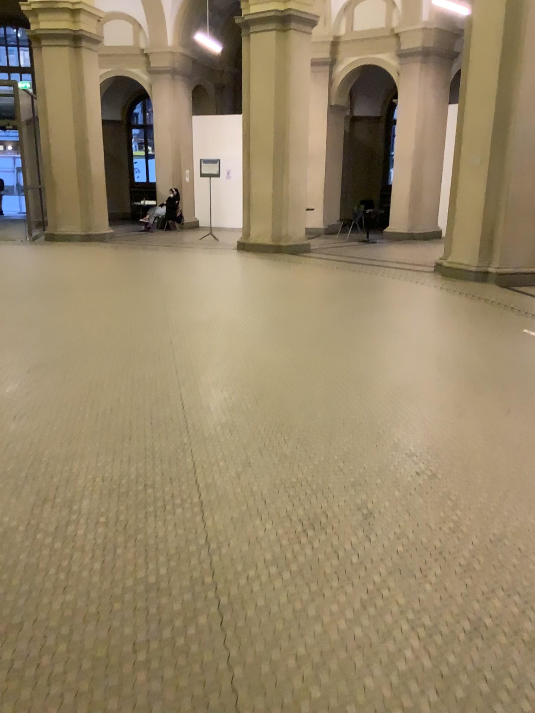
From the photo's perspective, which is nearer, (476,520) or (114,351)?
(476,520)

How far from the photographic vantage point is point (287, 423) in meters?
3.44

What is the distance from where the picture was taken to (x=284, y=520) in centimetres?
247

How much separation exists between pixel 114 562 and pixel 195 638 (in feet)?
1.66

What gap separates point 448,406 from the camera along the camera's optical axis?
3.74m

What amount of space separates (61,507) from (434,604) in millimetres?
1562

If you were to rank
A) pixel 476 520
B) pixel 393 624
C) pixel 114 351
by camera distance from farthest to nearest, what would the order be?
1. pixel 114 351
2. pixel 476 520
3. pixel 393 624

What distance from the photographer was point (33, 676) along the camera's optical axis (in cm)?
169

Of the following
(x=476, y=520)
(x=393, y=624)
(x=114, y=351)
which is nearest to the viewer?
(x=393, y=624)

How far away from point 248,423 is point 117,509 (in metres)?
1.08

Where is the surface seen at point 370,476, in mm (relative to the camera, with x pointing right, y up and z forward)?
(502, -614, 2854)

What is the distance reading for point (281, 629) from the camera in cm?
186

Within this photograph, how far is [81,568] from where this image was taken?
2154 mm

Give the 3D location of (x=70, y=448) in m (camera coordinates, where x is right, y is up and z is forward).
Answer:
(-1.03, -0.52, 3.10)

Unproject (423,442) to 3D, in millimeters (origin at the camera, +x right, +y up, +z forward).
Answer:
(854, -512, 3221)

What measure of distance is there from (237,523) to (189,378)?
1.83 m

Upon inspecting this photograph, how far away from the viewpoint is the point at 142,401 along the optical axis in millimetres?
3762

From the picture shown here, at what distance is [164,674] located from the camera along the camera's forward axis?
1.70 meters

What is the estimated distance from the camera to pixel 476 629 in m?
1.88

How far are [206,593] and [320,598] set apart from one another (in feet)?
1.28

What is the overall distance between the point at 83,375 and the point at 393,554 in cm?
268

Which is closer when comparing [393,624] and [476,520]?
[393,624]
